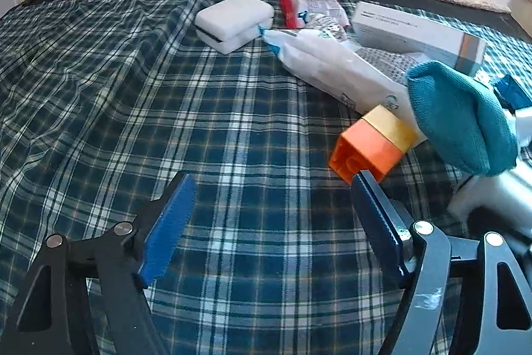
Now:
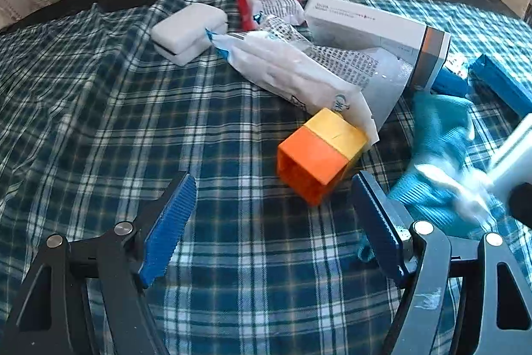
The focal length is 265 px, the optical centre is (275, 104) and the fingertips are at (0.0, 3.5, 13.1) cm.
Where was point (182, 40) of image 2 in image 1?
[231, 29]
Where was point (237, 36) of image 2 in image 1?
[288, 32]
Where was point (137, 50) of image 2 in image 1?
[178, 34]
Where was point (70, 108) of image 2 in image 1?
[108, 82]
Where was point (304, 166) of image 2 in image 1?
[365, 156]
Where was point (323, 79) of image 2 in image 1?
[375, 79]
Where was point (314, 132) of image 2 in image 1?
[373, 126]
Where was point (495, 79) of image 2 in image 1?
[517, 98]
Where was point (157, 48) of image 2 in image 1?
[199, 34]
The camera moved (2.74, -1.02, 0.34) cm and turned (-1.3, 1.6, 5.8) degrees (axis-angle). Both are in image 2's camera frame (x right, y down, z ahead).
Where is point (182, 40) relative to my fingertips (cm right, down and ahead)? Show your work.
In image 1: (231, 29)
Lens distortion: too large to triangulate
Depth by eye ≈ 20.6 cm
Right of the camera ≈ -7.7 cm
Down from the camera ≈ -5.3 cm
Offset = (right, down, depth) - fingertips = (-7.7, -5.3, 20.6) - (0.0, 3.5, 13.1) = (-7.7, -8.8, 7.5) cm
Would the fingertips close on that exact spot? no
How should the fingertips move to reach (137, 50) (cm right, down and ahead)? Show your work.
In image 1: (178, 34)
Lens distortion: too large to triangulate
Depth by eye ≈ 22.3 cm
Right of the camera ≈ -13.1 cm
Down from the camera ≈ -5.2 cm
Offset = (right, down, depth) - fingertips = (-13.1, -5.2, 22.3) - (0.0, 3.5, 13.1) = (-13.1, -8.7, 9.2) cm
Would the fingertips close on that exact spot? no
